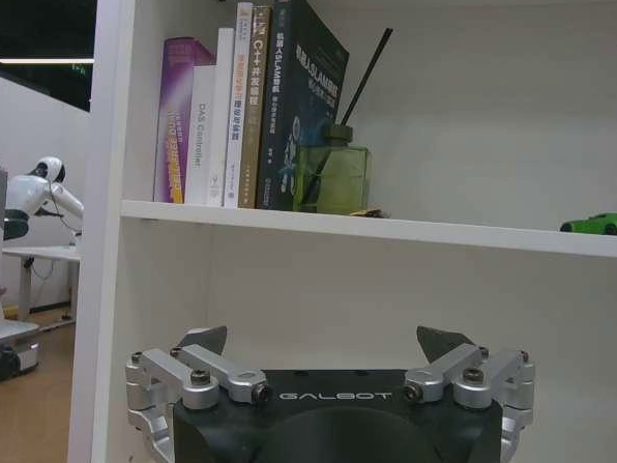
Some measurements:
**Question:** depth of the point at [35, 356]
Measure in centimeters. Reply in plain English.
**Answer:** 248.8 cm, roughly.

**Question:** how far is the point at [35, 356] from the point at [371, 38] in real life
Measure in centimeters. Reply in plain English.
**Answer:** Just about 282.2 cm.

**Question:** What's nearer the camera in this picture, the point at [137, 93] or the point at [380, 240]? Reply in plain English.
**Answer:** The point at [137, 93] is nearer.

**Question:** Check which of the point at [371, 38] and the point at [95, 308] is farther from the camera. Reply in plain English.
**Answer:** I'd go with the point at [95, 308].

